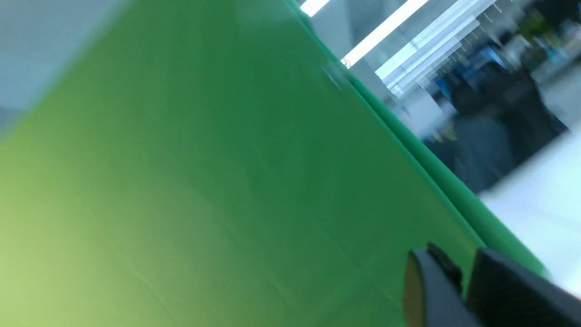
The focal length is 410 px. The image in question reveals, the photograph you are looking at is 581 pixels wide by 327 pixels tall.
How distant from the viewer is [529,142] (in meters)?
1.76

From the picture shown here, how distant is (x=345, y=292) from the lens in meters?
0.65

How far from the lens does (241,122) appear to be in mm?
678

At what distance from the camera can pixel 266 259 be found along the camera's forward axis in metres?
0.67

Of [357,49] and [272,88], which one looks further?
[357,49]

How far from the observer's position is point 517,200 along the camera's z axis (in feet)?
3.99

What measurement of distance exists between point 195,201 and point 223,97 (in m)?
0.18

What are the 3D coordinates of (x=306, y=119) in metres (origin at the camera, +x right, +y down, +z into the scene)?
(0.012, -0.082, 0.656)

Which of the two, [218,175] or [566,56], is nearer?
[218,175]

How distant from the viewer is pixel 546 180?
1202mm

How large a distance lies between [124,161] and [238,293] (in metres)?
0.31

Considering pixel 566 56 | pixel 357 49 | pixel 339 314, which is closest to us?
pixel 339 314

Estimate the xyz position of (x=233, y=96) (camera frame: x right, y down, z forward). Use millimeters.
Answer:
(-108, -124, 679)

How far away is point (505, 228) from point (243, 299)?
430 millimetres

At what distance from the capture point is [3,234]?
2.585 feet

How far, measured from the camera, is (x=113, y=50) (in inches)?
28.82

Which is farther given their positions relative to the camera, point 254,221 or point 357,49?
point 357,49

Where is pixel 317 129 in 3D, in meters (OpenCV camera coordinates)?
(0.030, -0.066, 0.653)

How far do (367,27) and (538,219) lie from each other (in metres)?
4.49

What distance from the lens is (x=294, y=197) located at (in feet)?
2.17

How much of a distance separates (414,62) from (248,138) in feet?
15.65

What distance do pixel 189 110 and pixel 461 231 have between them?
47.6 cm

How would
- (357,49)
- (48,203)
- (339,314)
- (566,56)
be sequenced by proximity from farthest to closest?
(357,49)
(566,56)
(48,203)
(339,314)
